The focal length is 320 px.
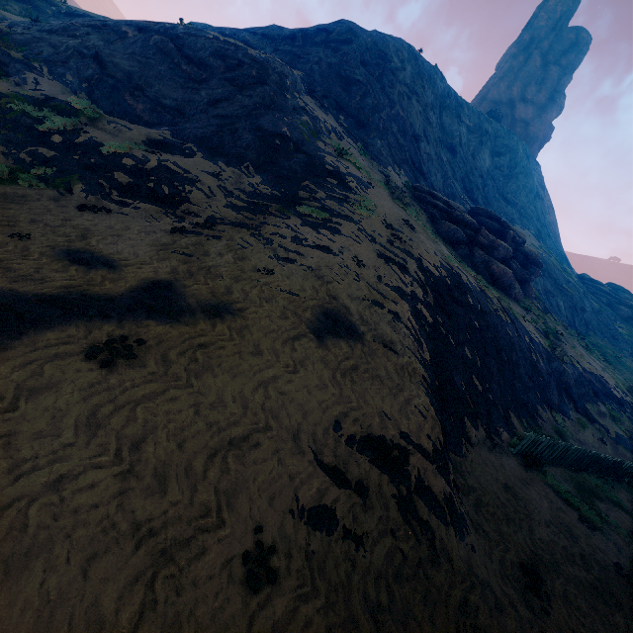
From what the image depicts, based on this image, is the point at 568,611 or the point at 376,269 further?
the point at 376,269

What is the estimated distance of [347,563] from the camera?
425 cm

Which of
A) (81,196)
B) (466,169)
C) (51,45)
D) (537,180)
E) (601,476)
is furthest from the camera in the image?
(537,180)

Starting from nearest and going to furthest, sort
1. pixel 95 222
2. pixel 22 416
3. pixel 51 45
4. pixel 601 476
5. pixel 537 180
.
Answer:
pixel 22 416
pixel 95 222
pixel 601 476
pixel 51 45
pixel 537 180

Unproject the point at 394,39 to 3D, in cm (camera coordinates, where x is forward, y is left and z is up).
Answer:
(3606, -885, 3161)

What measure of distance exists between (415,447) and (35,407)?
6089 mm

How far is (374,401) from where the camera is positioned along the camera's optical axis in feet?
21.2

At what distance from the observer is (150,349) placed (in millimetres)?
5258

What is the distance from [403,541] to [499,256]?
23630mm

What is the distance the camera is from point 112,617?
110 inches

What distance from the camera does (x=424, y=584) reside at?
186 inches

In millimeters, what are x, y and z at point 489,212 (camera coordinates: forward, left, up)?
(28703, -15652, 9463)

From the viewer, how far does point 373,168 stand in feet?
75.0

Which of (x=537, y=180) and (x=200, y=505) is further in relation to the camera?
(x=537, y=180)

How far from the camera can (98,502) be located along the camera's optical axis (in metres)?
3.33

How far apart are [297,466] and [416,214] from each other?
19.5m

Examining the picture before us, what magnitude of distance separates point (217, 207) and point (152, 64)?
15148mm

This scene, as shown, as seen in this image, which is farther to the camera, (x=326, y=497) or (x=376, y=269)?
(x=376, y=269)

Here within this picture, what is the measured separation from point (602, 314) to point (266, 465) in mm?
54214

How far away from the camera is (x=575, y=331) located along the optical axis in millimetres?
34312

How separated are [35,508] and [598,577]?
10.8 m

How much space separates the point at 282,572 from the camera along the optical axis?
375 centimetres

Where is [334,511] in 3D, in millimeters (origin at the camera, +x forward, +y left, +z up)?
(4617, -267, -2850)
